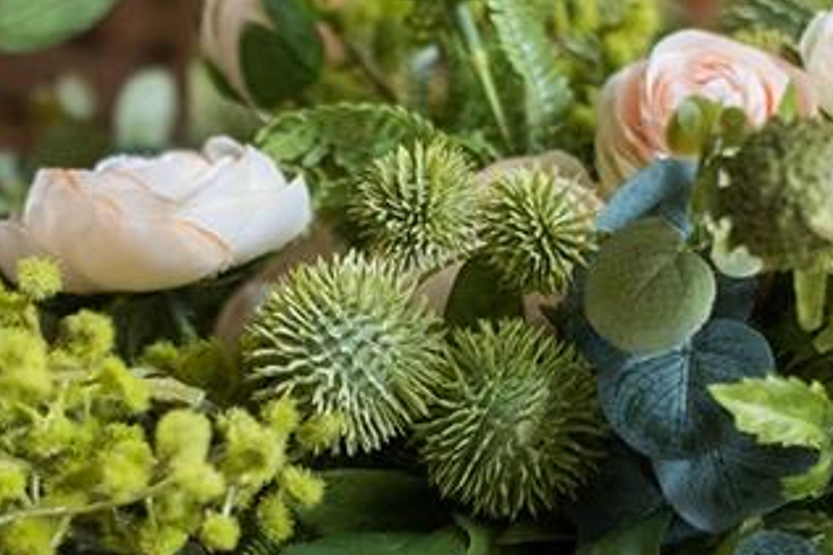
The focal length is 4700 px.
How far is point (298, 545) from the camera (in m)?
1.002
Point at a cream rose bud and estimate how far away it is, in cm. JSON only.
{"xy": [156, 219], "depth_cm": 101.0}
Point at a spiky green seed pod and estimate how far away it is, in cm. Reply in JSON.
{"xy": [348, 348], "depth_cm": 98.7}
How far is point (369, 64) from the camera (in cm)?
113.4
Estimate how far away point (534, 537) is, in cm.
101.2
